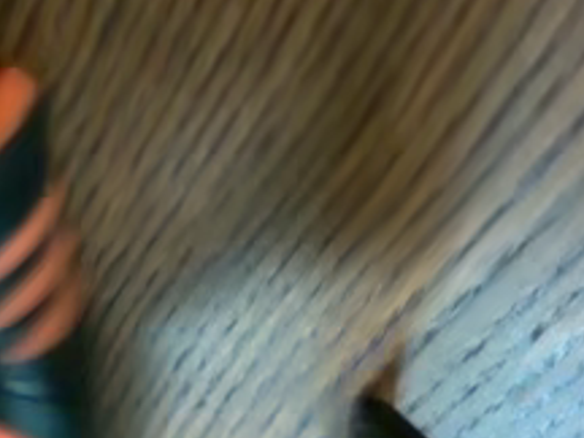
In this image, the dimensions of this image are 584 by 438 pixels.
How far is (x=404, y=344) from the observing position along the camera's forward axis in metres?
0.10

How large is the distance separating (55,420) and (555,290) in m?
0.05

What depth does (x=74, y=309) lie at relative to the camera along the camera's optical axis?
92 millimetres

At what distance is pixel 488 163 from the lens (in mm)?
85

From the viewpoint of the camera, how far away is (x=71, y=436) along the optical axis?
0.308 feet

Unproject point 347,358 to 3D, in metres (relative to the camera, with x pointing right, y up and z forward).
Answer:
(0.006, -0.015, 0.099)

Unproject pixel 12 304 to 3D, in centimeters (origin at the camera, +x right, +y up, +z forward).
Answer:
(-2.7, -0.8, 8.2)

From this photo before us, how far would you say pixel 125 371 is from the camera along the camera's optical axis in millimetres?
103

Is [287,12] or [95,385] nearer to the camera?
[287,12]

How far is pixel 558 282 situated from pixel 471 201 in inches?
0.49

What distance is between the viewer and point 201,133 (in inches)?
3.35

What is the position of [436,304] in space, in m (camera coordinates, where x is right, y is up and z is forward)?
(0.014, -0.008, 0.094)

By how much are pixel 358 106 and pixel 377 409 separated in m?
0.03

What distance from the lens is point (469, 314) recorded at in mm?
95

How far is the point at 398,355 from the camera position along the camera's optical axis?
9.8cm

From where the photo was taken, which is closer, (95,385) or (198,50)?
(198,50)

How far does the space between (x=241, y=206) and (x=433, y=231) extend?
0.75 inches

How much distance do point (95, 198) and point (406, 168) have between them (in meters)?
0.03

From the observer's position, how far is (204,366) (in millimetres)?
102

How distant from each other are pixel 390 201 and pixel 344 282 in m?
0.01
